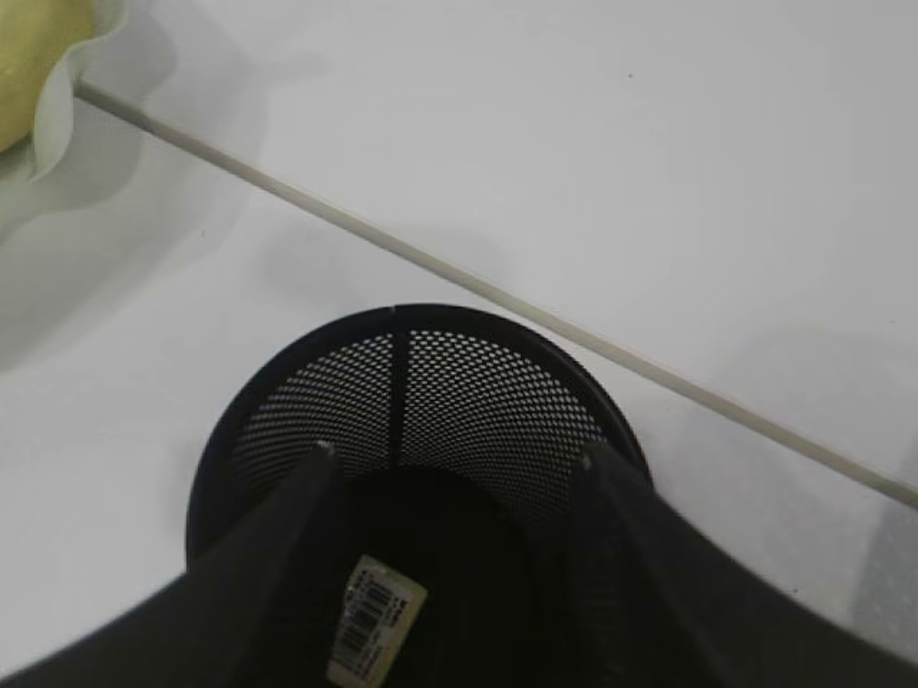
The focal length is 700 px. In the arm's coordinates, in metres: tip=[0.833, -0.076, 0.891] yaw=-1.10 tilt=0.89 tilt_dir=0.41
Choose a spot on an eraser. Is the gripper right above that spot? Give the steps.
Eraser: pixel (370, 637)
Where the gripper would land: (422, 553)
Offset right in the picture ≈ -0.015 m
Offset up in the picture ≈ -0.023 m
Picture right, in the arm's axes = (cos(yaw), sin(yaw)) = (cos(-1.10), sin(-1.10)) = (0.454, -0.891)
Picture up, in the arm's axes = (-sin(yaw), cos(yaw)) = (0.891, 0.454)
Move = offset right × picture right + offset up × picture up = -0.015 × (0.454, -0.891) + (-0.023) × (0.891, 0.454) = (-0.027, 0.003) m
New position = tip + move = (0.833, -0.076) + (-0.027, 0.003) = (0.806, -0.073) m
Length of the move = √((-0.027)² + 0.003²) = 0.027 m
Lined up (within 0.02 m)? 0.027 ≥ 0.02, so no
